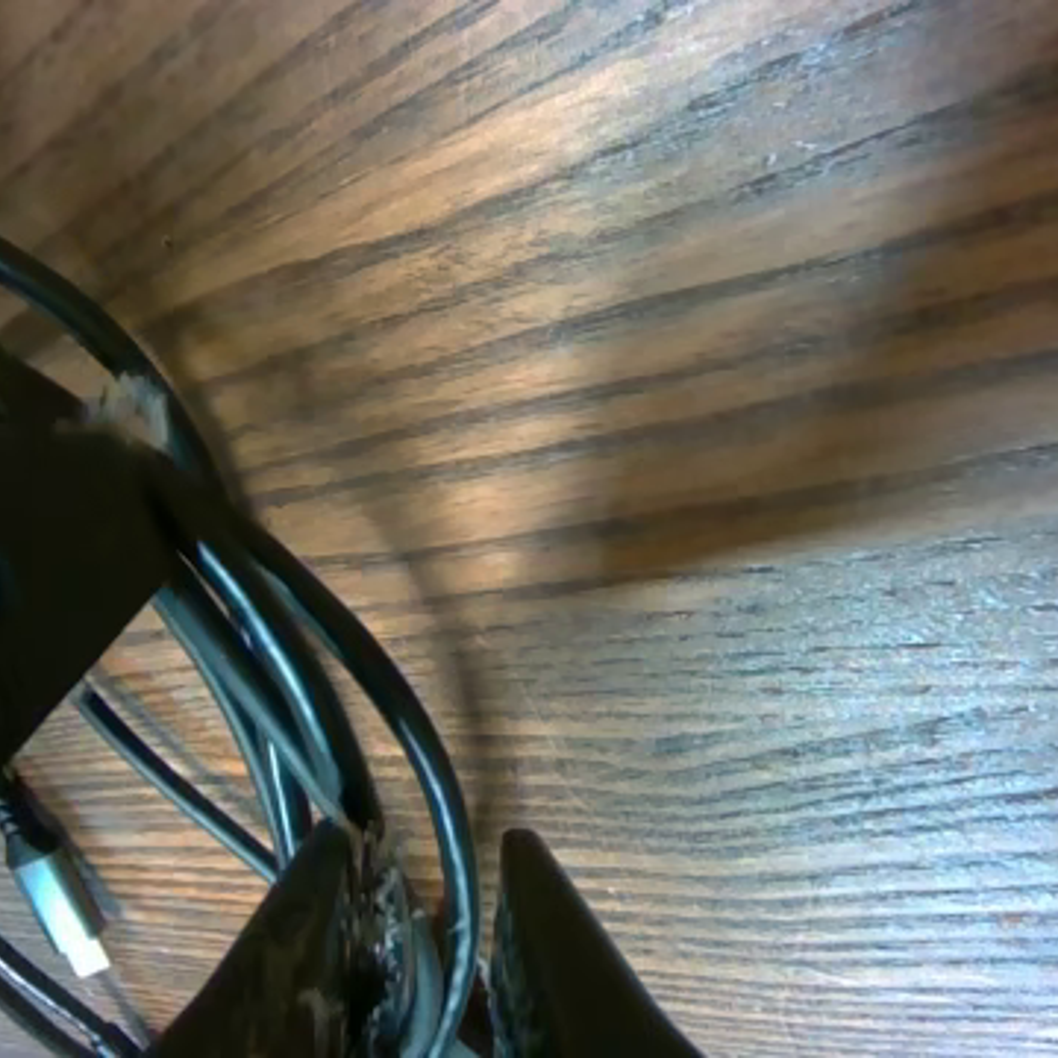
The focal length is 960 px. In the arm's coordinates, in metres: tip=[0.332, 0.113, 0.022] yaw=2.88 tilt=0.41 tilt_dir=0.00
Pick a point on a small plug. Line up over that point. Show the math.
Small plug: pixel (39, 862)
Where the gripper would land: (545, 684)
Gap right in the picture: about -0.100 m
Gap up in the picture: about -0.078 m
Picture right, in the arm's axes = (cos(yaw), sin(yaw)) = (cos(2.88), sin(2.88)) = (-0.966, 0.259)
Picture up, in the arm's axes = (-sin(yaw), cos(yaw)) = (-0.259, -0.966)
Move = gap right * picture right + gap up * picture up = -0.100 * (-0.966, 0.259) + (-0.078) * (-0.259, -0.966) = (0.117, 0.049) m
Goal = tip + move = (0.332, 0.113) + (0.117, 0.049) = (0.449, 0.162) m
Distance to move = sqrt(0.117^2 + 0.049^2) = 0.127 m
Already lined up (within 0.02 m)? 0.127 >= 0.02, so no
